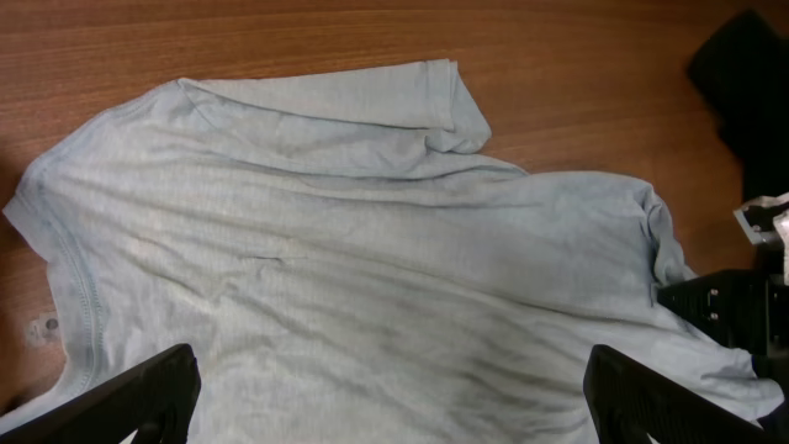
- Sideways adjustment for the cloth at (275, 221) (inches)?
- Left 3.6 inches.
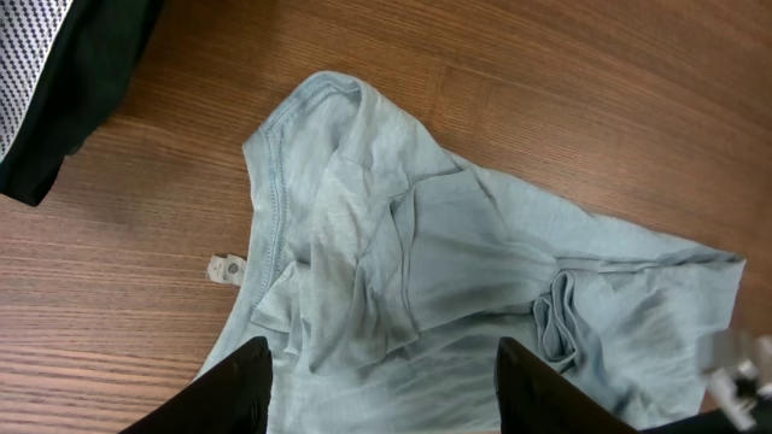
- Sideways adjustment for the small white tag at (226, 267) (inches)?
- Left 3.9 inches.
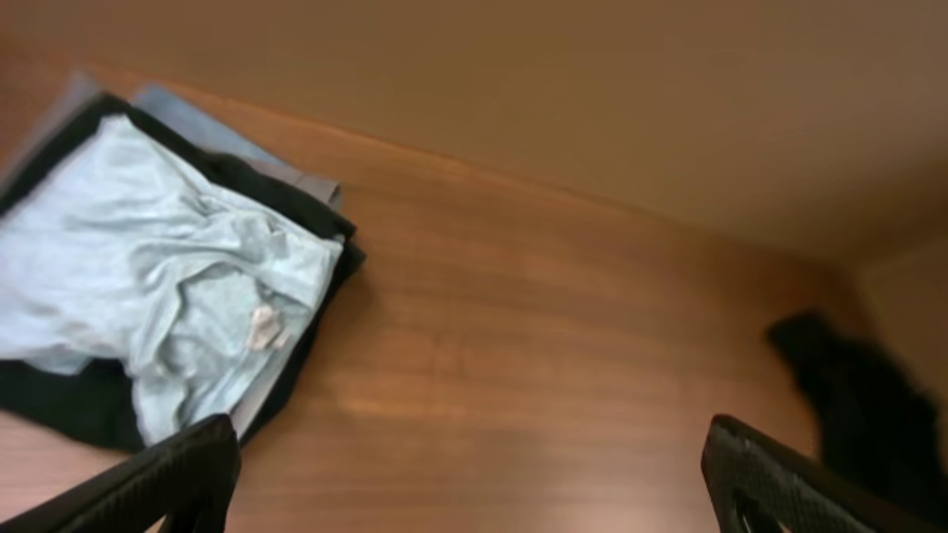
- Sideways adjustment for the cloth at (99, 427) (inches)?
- Left 10.6 inches.
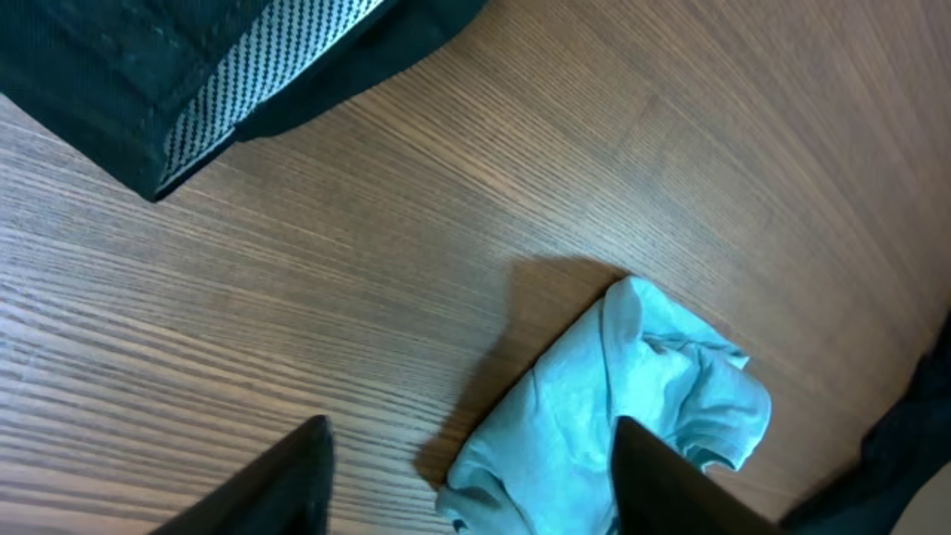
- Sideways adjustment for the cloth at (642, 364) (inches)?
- Right 4.3 inches.
